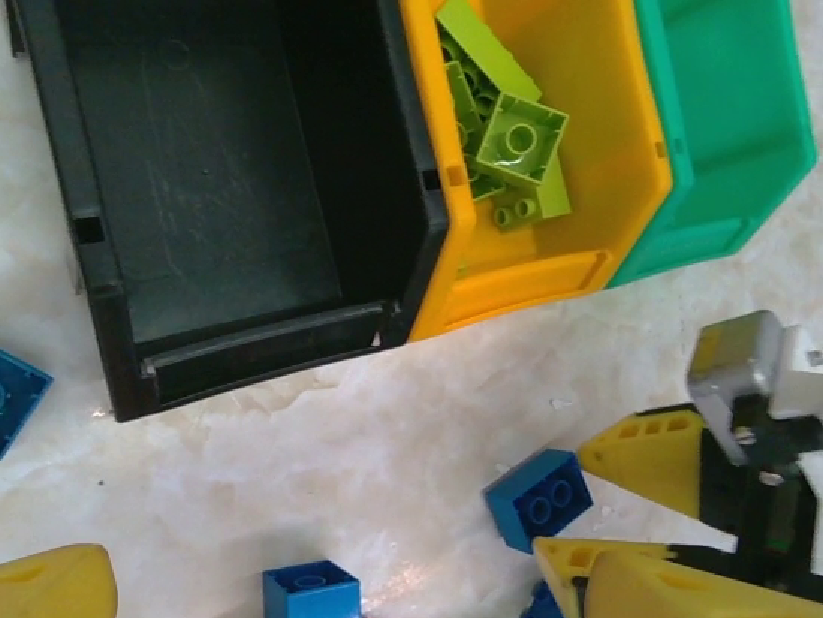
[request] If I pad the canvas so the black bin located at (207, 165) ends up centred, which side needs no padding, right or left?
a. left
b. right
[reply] b. right
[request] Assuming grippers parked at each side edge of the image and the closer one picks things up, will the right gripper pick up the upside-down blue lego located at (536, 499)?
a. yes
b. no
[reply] a. yes
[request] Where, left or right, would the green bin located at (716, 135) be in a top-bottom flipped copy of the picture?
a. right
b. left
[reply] a. right
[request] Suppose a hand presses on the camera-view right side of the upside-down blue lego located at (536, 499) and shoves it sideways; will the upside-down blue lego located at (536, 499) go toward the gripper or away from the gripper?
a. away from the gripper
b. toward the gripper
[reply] b. toward the gripper
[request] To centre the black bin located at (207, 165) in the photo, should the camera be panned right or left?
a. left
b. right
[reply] a. left
